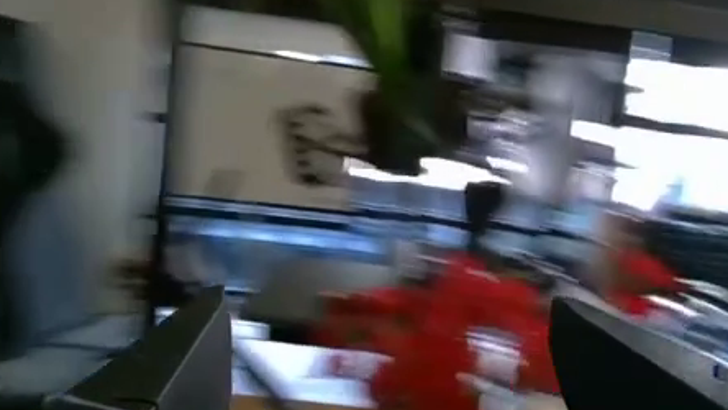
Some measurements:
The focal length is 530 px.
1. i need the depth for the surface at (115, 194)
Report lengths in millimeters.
About 3210 mm
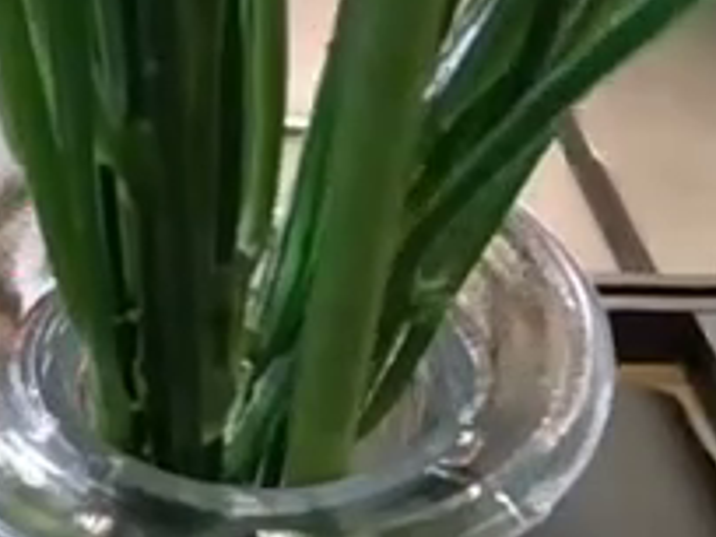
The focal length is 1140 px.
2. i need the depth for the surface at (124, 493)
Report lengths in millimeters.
About 92 mm
